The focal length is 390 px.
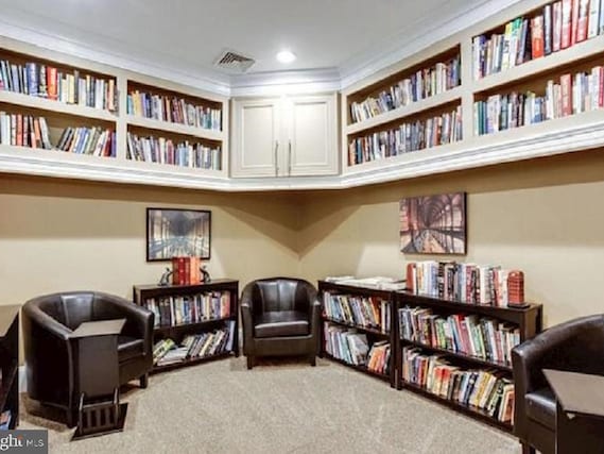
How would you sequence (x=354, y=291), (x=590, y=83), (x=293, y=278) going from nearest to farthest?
1. (x=590, y=83)
2. (x=354, y=291)
3. (x=293, y=278)

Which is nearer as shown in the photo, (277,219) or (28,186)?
(28,186)

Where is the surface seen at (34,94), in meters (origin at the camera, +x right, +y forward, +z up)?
(-2.09, 3.12, 1.04)

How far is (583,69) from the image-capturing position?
2.35m

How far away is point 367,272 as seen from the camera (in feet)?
13.7

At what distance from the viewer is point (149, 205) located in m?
4.07

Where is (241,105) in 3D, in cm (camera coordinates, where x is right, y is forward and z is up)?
(-63, 410, 127)

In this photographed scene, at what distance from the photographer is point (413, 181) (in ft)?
12.0

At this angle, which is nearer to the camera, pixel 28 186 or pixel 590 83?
pixel 590 83

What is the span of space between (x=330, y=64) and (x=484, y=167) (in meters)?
1.76

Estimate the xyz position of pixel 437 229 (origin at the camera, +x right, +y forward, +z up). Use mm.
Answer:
(1194, 3381, -19)

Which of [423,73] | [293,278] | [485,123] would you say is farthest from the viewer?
[293,278]

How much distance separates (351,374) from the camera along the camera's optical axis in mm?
3596

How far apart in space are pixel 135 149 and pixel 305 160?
1.61 meters

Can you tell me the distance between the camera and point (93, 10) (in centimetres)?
283

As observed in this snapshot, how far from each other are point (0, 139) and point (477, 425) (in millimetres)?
4004

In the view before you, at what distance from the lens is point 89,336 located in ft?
8.56

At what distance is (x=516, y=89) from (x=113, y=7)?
2.90 meters

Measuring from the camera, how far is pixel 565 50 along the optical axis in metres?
2.28

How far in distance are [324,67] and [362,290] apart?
7.22 ft

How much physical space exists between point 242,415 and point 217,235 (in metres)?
2.18

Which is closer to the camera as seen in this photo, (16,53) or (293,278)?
(16,53)

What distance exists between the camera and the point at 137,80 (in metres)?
3.59
